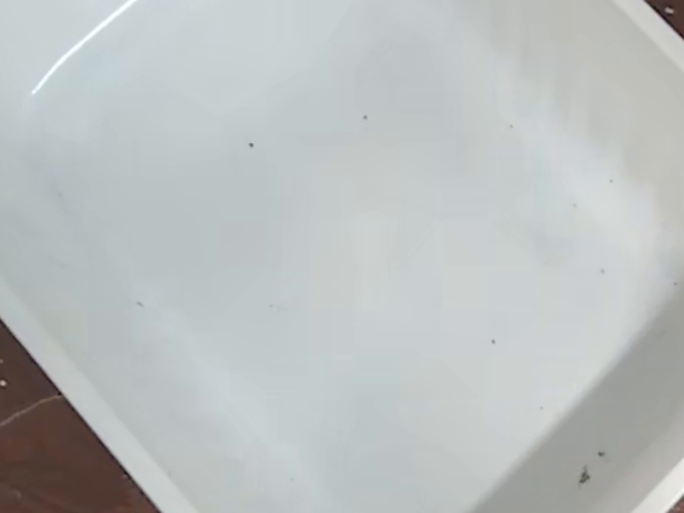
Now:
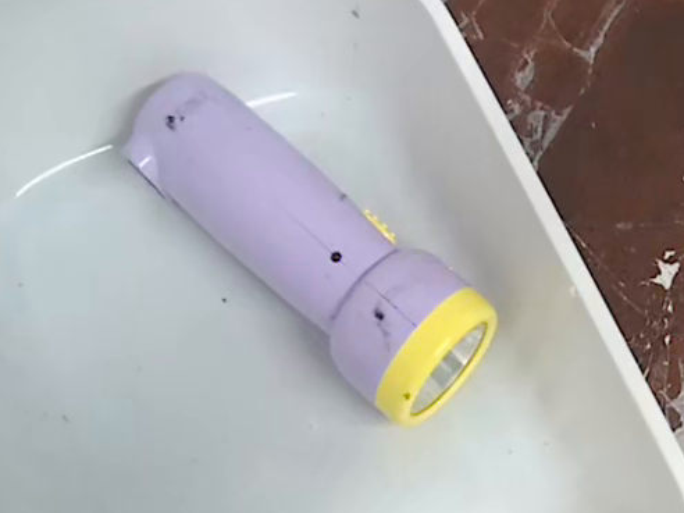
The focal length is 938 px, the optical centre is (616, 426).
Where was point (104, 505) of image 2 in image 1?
[216, 282]
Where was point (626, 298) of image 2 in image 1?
out of view
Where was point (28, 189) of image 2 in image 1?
out of view
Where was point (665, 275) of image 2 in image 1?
out of view
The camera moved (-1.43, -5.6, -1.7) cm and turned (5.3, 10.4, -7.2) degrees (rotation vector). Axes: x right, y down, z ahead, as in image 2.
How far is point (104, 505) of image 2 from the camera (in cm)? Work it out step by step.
Same point in image 1: (216, 282)
Lens distortion: small, but non-square pixels can throw off triangulation
Estimated depth: about 28.0 cm
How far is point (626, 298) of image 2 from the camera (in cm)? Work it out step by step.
Same point in image 1: out of view, so can't triangulate
Estimated depth: about 34.7 cm
